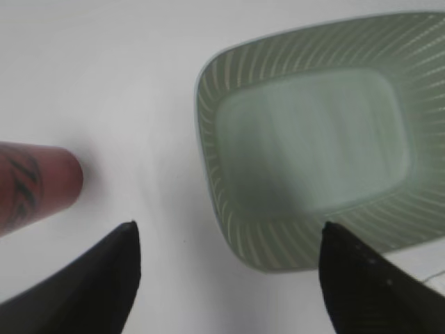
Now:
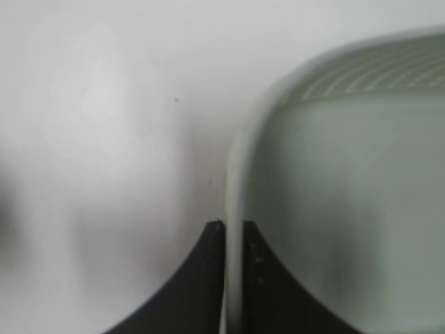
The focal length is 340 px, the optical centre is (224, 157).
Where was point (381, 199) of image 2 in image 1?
[303, 135]
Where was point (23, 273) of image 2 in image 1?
[115, 201]
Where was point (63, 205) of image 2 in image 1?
[134, 160]
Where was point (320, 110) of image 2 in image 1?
[262, 92]
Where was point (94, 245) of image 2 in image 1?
[152, 180]
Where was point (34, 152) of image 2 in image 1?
[117, 134]
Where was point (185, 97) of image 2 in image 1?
[192, 95]
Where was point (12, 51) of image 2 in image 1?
[102, 83]
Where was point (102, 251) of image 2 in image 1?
[157, 183]
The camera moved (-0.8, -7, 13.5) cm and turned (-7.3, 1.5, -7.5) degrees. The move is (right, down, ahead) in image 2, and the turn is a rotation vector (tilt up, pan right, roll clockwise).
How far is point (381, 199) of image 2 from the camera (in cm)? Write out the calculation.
In image 1: (303, 135)
Lens distortion: small
Corrected for the turn = (303, 135) rotated by (7.3, -1.5, 7.5) degrees = (300, 101)
Parallax in y = 101 - 199 = -98 px
Pixels from centre = 101 - 157 = -56 px
Depth = (focal length * move down - pixels from centre * move ahead) / parallax = (340 * (-7) - (-56) * 13.5) / (-98) = (-2380 - (-756)) / (-98) = -1624 / (-98) = 16.6 cm
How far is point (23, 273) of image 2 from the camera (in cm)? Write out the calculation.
In image 1: (115, 201)
Lens distortion: small
Corrected for the turn = (115, 201) rotated by (7.3, -1.5, 7.5) degrees = (104, 143)
Parallax in y = 143 - 273 = -130 px
Pixels from centre = 143 - 157 = -14 px
Depth = (focal length * move down - pixels from centre * move ahead) / parallax = (340 * (-7) - (-14) * 13.5) / (-130) = (-2380 - (-189)) / (-130) = -2191 / (-130) = 16.9 cm
